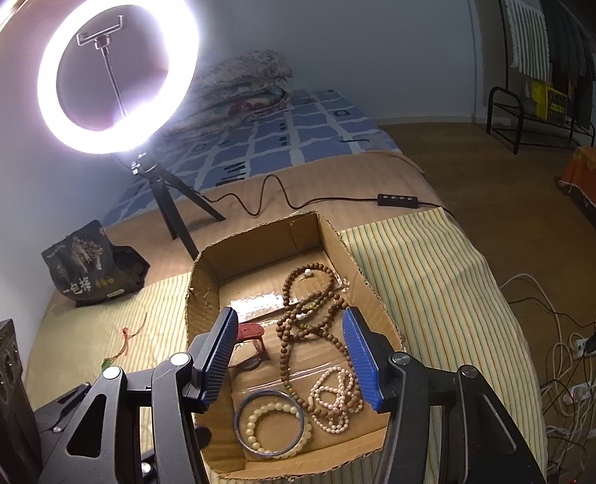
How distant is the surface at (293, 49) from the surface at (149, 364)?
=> Around 156.4 centimetres
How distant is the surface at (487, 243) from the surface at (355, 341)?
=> Around 85.0 centimetres
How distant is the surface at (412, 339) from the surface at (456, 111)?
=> Around 189.1 centimetres
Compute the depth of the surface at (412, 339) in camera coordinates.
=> Around 21.6 centimetres
